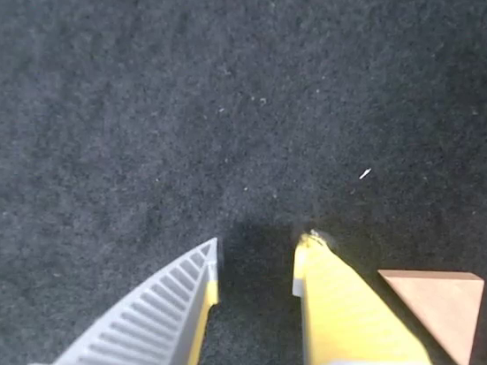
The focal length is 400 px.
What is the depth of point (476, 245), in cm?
13.6
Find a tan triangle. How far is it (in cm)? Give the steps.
Position in the image: (438, 306)
Endpoints: (421, 322), (476, 275)
Size in pixels = √((476 − 421)² + (322 − 275)²) = 72 px
Real size ≈ 2.4 cm
Depth = focal length × real size ÷ size in pixels = 400 × 2.4 ÷ 72 = 13.3 cm
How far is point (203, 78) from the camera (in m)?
0.121
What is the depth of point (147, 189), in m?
0.126
